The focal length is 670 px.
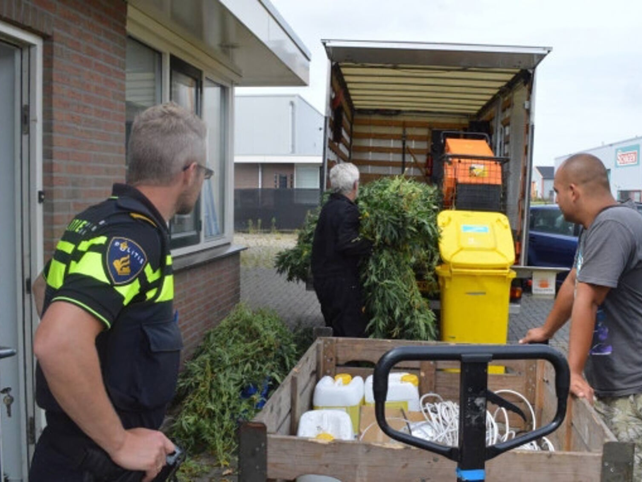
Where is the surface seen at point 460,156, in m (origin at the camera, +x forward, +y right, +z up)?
(7.25, 1.52, 0.92)

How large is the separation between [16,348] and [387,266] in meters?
2.84

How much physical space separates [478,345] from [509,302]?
4943 millimetres

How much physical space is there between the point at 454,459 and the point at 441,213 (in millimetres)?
4818

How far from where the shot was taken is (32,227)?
399cm

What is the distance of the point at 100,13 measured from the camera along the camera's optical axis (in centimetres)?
456

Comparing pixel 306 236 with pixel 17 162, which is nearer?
pixel 17 162

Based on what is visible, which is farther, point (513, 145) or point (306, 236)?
point (513, 145)

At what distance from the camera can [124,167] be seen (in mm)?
4925

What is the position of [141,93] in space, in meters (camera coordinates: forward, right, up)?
(5.81, -1.53, 1.26)

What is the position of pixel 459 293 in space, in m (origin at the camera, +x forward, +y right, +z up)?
(5.97, 1.24, -0.47)

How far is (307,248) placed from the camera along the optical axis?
6.84 m

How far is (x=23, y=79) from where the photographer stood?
3911 mm

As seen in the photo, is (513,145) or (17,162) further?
(513,145)

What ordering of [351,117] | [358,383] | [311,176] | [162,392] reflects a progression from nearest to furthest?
1. [162,392]
2. [358,383]
3. [351,117]
4. [311,176]

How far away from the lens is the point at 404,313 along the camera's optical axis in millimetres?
5572

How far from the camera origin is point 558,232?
11128 mm

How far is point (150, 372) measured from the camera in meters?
1.93

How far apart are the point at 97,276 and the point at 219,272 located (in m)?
5.68

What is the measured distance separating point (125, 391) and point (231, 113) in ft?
21.0

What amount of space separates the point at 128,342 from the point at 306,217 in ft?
18.3

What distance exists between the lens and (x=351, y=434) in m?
3.06

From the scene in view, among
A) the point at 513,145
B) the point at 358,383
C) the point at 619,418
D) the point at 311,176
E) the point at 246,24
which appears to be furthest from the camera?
the point at 311,176
